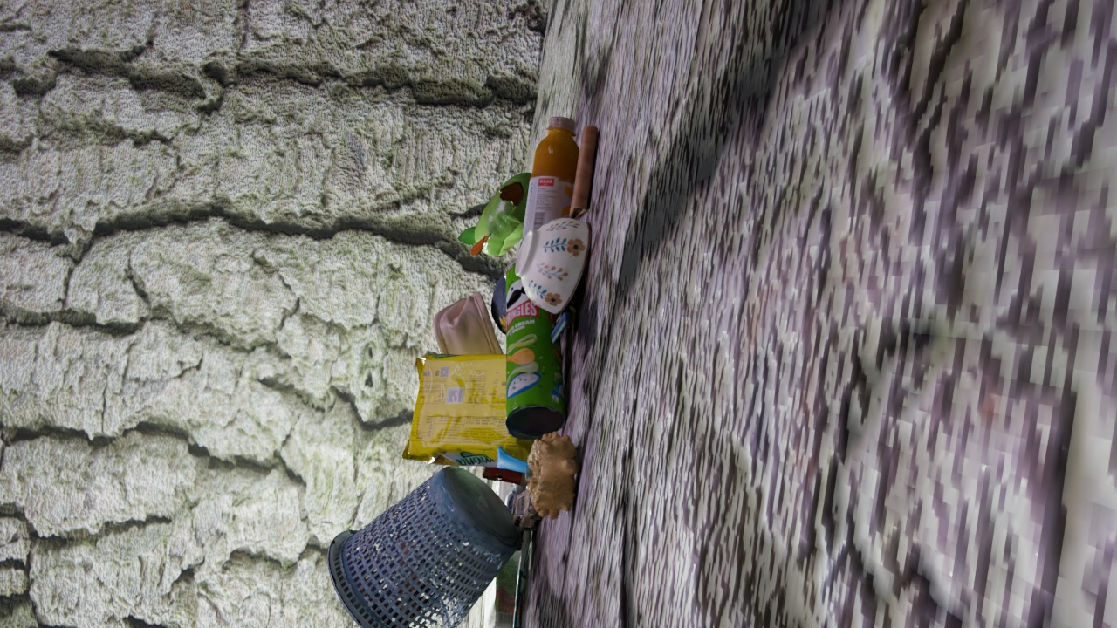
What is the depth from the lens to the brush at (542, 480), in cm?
86.0
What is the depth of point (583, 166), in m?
0.990
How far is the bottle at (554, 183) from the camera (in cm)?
109.9
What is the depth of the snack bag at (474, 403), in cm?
106.9
